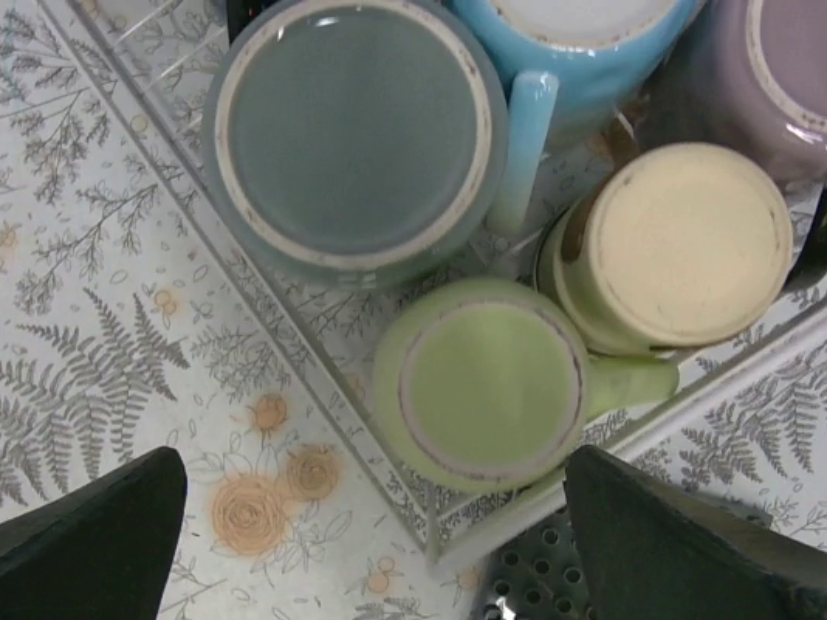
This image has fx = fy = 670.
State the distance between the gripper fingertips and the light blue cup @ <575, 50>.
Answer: approx 14.9 centimeters
